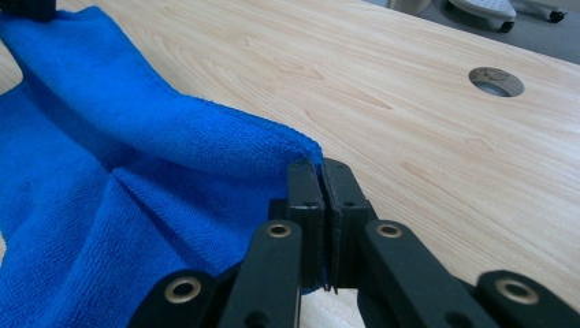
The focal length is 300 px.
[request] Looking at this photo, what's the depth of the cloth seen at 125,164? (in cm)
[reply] I'd estimate 20.0 cm.
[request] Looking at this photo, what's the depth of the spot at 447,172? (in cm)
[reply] I'd estimate 21.5 cm.
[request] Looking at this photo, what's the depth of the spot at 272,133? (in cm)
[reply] I'd estimate 11.4 cm.
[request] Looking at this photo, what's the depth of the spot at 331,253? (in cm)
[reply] I'd estimate 8.0 cm.
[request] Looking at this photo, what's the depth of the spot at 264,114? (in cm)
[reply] I'd estimate 25.5 cm.
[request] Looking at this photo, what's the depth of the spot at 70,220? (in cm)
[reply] I'd estimate 17.8 cm.
